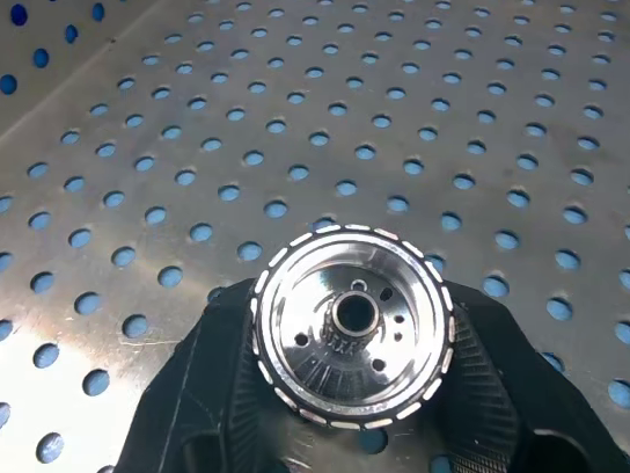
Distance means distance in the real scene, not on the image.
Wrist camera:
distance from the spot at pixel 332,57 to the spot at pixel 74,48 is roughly 10.4 cm
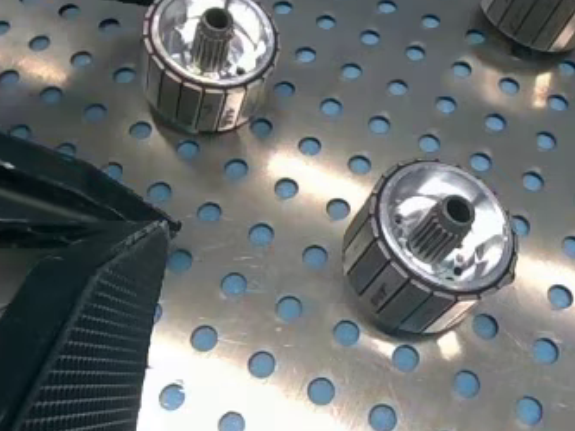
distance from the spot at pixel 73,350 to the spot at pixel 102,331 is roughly 0.8 cm
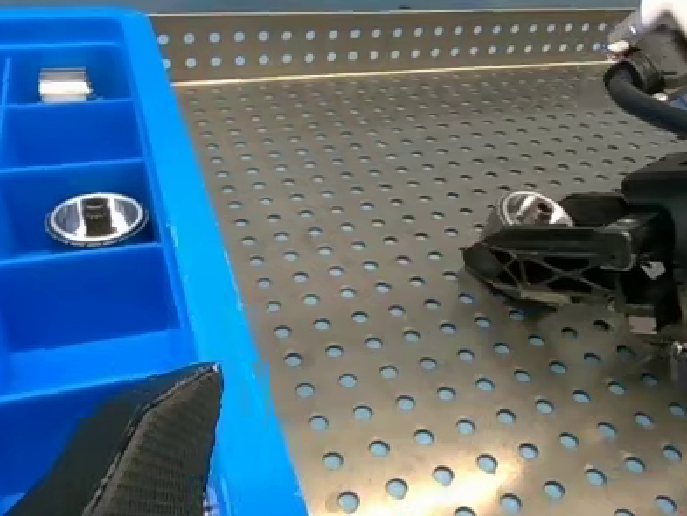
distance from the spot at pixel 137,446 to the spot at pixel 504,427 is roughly 18.9 cm
